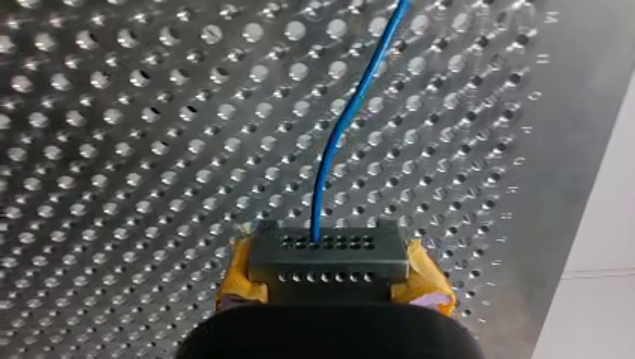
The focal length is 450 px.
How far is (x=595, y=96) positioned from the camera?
240mm

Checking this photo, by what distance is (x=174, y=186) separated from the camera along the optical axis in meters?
0.268

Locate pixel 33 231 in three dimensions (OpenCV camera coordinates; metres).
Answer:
(-0.180, 0.024, 0.285)

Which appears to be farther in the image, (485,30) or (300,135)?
(300,135)

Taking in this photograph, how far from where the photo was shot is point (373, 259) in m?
0.115

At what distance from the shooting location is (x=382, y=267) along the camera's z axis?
0.115 m

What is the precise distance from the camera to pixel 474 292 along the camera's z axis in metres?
0.325

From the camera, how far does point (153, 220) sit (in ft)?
0.924

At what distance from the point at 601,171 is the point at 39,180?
33.6cm

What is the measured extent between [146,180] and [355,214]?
0.418 ft

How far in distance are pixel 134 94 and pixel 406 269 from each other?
18.2 centimetres

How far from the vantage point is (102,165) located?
0.259m

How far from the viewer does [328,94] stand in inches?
9.32

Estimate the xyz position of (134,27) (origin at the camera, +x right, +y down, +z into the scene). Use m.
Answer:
(-0.088, -0.078, 0.215)

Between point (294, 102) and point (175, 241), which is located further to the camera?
point (175, 241)

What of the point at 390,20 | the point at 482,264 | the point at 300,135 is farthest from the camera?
the point at 482,264

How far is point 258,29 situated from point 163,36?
46mm

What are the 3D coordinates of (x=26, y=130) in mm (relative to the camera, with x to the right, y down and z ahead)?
(-159, -33, 245)

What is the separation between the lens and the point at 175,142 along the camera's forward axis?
0.824ft

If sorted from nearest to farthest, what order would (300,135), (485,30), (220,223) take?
(485,30) → (300,135) → (220,223)

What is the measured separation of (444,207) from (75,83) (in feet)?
0.714

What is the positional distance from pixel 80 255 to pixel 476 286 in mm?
271

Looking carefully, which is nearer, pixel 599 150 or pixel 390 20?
pixel 390 20
